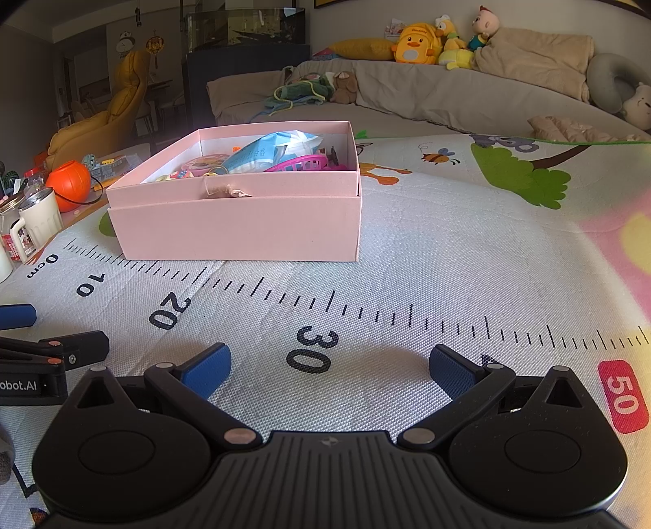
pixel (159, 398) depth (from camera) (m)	0.070
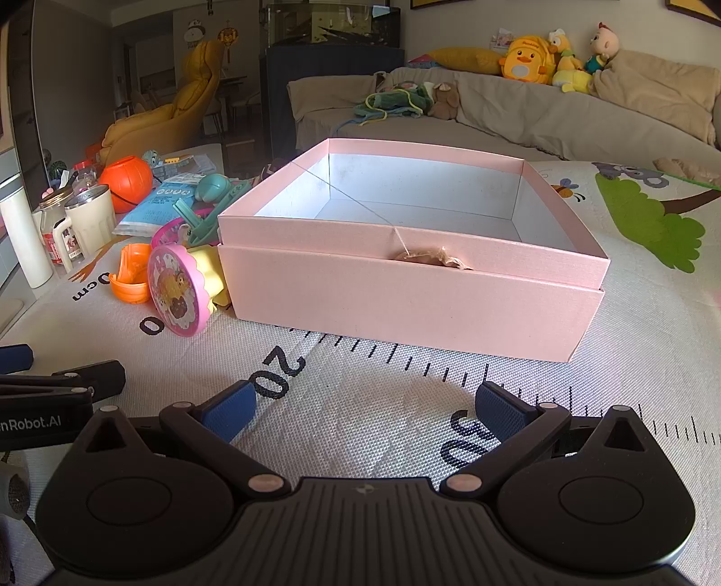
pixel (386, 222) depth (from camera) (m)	0.299
